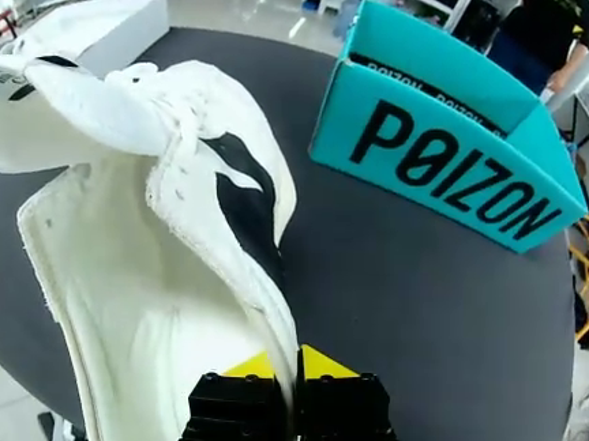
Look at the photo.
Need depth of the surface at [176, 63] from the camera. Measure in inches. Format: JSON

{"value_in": 17.5}

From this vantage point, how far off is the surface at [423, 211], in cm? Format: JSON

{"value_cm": 38.0}

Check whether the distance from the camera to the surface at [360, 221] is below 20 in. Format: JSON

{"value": true}

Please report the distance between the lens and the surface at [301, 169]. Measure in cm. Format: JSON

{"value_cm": 37.2}

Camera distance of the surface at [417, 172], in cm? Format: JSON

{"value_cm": 33.5}

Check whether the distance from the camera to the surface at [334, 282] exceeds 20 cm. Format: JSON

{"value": true}

